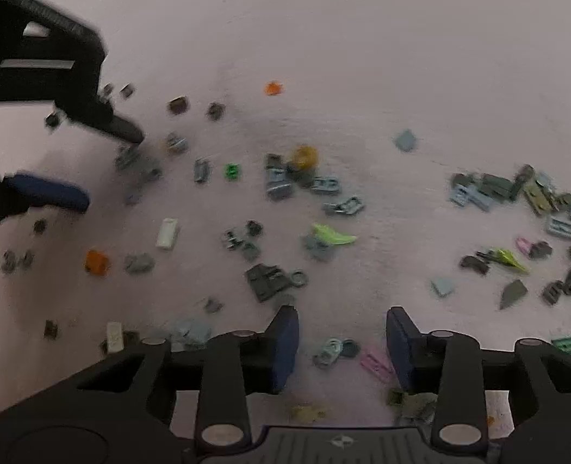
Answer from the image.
Depth-wise, of the point at (254, 239) and the point at (206, 32), the nearer is the point at (254, 239).
The point at (564, 215) is at a depth of 18.0 cm.
From the viewpoint, the point at (329, 268) is farther than the point at (473, 414) by approximately 14.4 cm.
